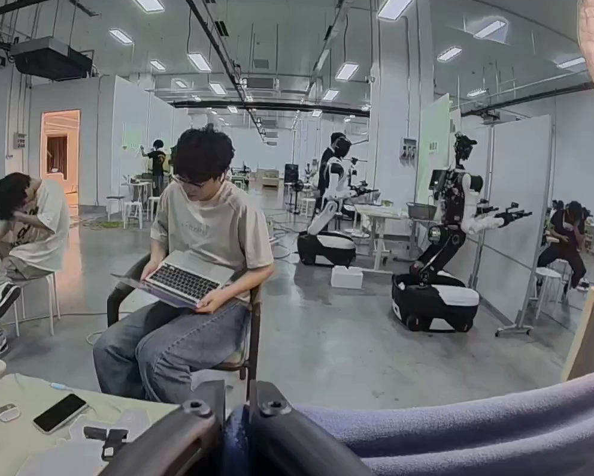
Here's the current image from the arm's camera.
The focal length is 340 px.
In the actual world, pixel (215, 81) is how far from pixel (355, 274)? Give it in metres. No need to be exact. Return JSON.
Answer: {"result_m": 5.8}
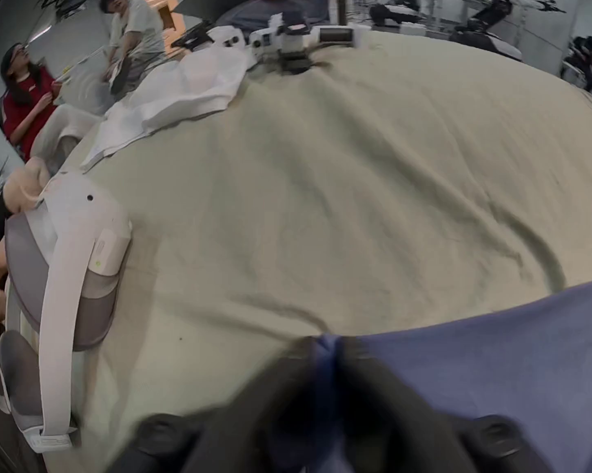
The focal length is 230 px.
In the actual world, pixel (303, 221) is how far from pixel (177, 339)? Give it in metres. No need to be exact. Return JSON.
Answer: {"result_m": 0.1}
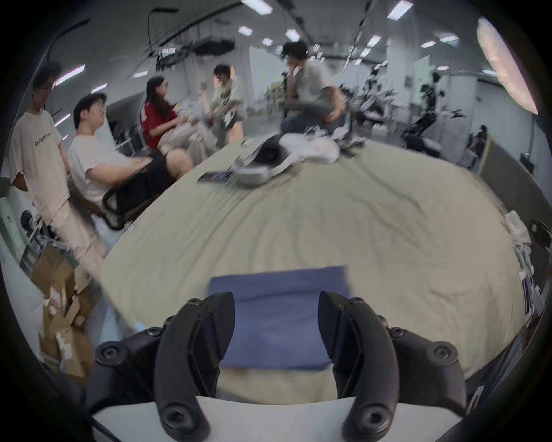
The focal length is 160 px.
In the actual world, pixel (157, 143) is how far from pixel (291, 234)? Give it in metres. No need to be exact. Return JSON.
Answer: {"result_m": 1.5}
